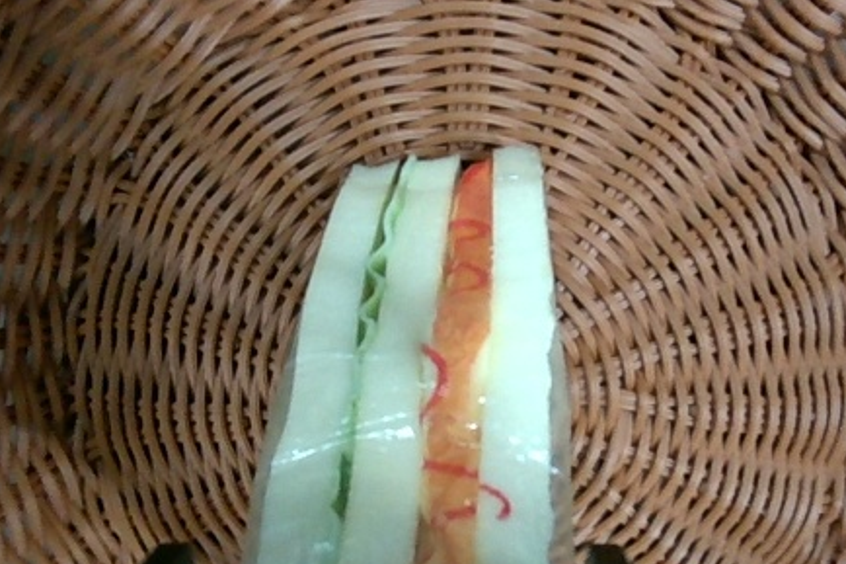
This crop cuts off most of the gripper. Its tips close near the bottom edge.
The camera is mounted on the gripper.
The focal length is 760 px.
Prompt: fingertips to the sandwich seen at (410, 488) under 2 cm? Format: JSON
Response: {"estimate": false}

